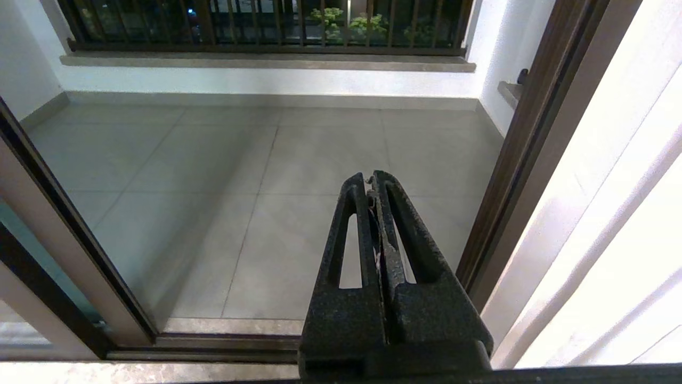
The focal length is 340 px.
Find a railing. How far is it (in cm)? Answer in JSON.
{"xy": [373, 27], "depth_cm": 197.2}
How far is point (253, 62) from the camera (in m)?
1.954
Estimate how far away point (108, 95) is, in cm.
195.4
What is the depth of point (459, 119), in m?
1.741
